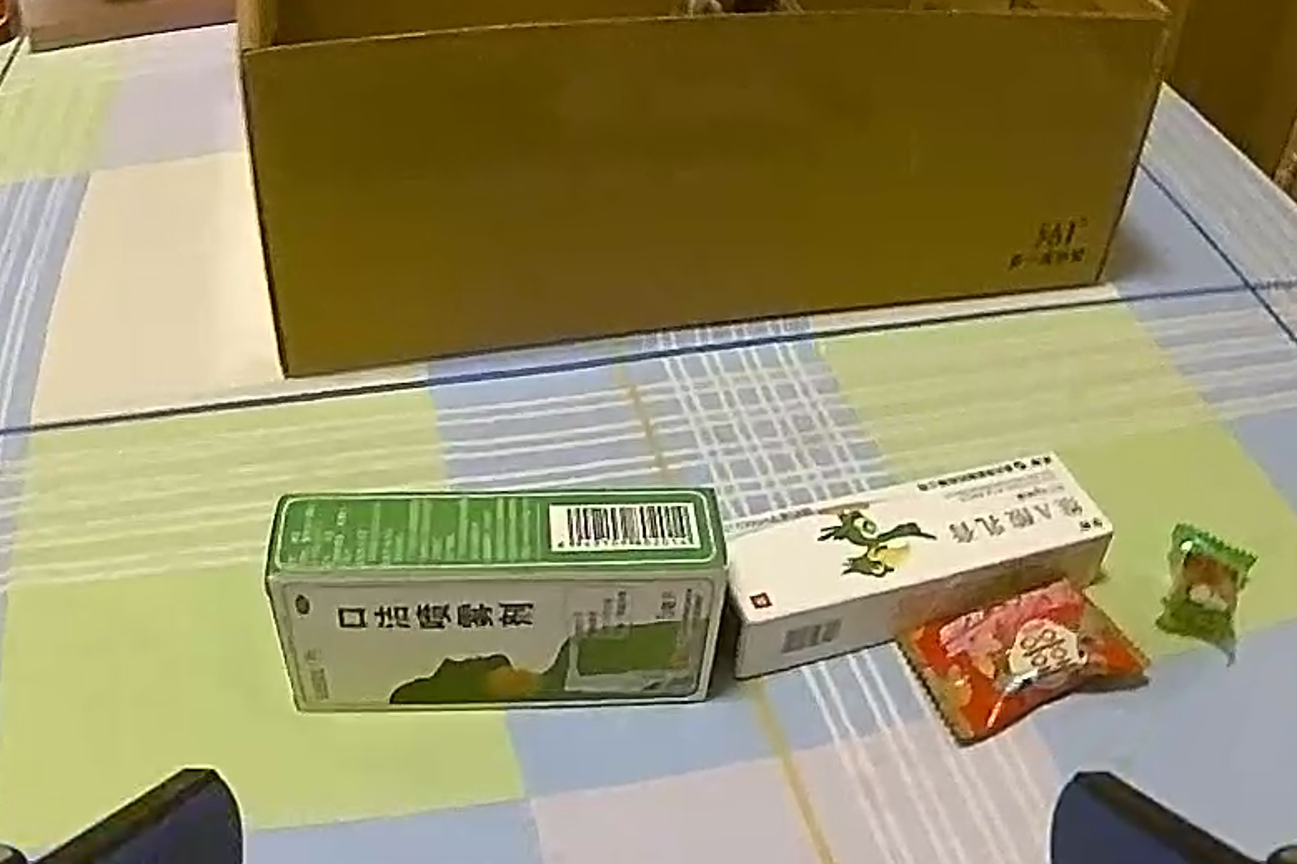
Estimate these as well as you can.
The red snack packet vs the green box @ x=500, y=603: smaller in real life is the red snack packet.
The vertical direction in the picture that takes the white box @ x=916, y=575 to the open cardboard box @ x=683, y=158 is up.
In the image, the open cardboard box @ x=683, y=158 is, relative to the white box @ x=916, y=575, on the left.
